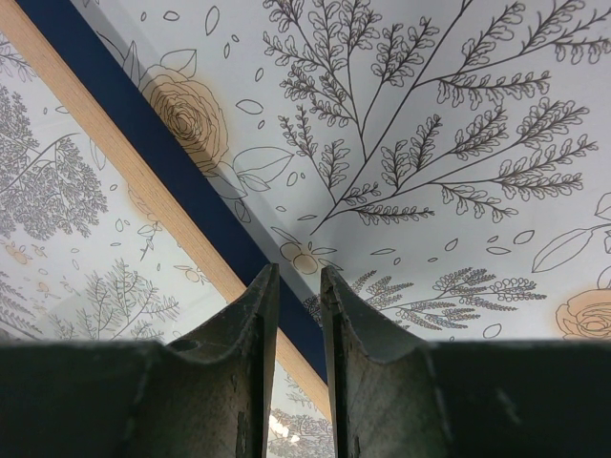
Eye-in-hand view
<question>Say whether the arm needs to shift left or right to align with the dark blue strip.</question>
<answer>Left.</answer>
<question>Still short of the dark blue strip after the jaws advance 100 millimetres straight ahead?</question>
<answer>No.</answer>
